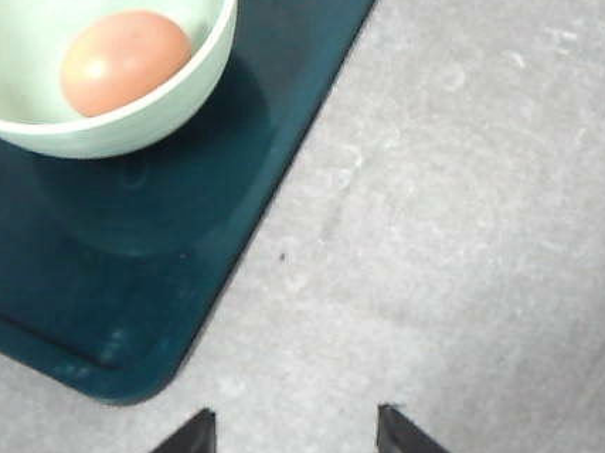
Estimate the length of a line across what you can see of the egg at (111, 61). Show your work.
Real size ~ 5.6 cm
Opposite edges: (62, 87), (179, 28)
Size in pixels = sqrt((179 - 62)**2 + (87 - 28)**2) = 131 px
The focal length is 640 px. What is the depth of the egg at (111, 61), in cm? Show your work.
Depth = focal length * real size / size in pixels = 640 * 5.6 / 131 = 27.4 cm
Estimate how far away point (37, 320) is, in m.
0.27
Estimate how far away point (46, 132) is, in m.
0.23
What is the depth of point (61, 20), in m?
0.31
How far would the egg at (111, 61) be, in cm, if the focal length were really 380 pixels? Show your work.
Depth = focal length * real size / size in pixels = 380 * 5.6 / 131 = 16.2 cm
